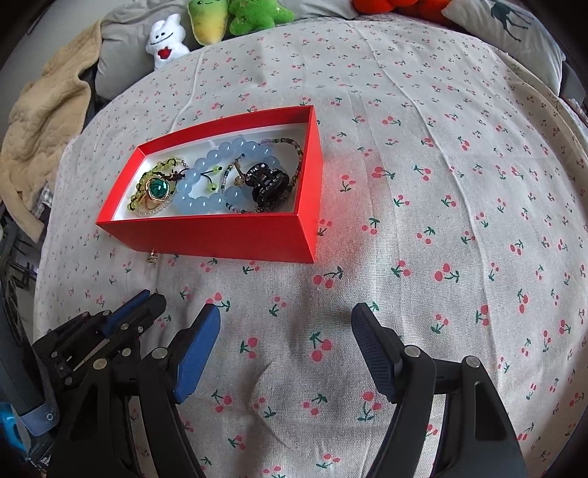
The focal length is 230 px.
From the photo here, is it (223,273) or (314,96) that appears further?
(314,96)

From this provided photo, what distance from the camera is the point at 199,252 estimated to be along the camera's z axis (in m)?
0.161

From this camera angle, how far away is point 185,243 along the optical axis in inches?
5.84

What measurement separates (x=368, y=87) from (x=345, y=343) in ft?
0.884

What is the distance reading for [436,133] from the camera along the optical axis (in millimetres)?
160

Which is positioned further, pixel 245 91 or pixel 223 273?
pixel 245 91

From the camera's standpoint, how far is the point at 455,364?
0.209 ft

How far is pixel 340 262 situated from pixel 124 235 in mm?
175

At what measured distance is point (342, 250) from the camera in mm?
141

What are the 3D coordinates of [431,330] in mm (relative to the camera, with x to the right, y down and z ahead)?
(86, 49, 108)

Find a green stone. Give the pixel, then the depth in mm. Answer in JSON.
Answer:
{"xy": [158, 189], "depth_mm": 148}

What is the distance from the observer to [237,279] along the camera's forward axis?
0.154m

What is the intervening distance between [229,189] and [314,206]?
53 millimetres

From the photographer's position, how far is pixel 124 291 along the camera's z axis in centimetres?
17.3

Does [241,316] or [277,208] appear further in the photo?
[241,316]

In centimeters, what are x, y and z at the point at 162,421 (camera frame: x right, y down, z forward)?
(-3.6, 5.0, 4.3)

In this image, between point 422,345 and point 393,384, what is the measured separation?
6.1 cm

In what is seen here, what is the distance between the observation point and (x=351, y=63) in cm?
23.7

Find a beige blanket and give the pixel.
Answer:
(40, 121)
